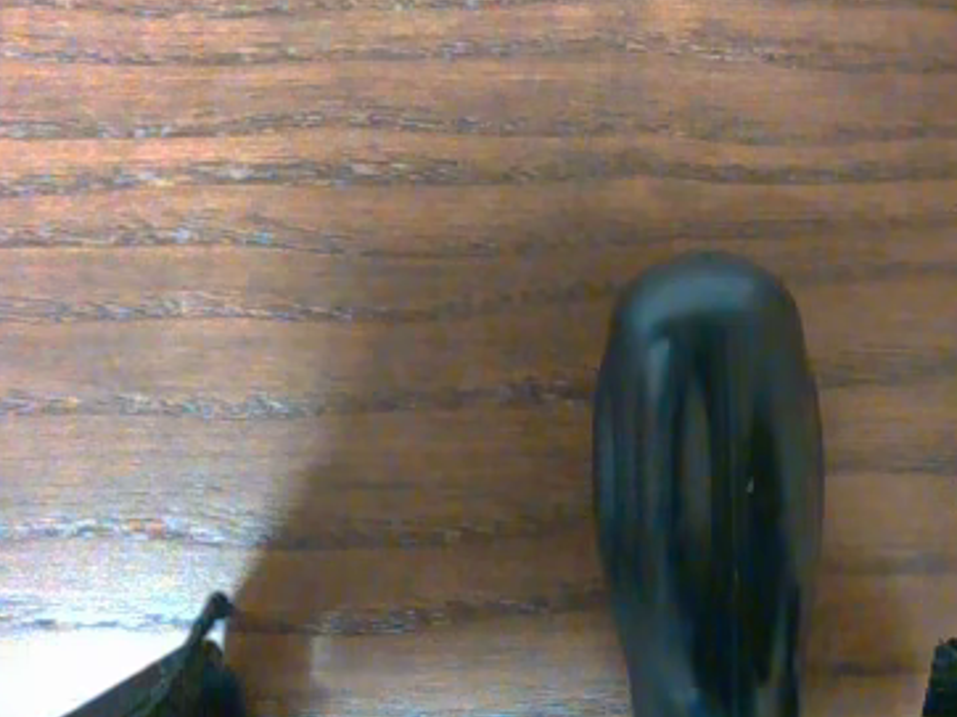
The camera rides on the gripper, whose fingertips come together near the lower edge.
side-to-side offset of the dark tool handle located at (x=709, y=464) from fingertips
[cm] Right by 1.3 centimeters.
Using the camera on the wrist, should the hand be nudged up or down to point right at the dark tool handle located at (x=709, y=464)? Up.
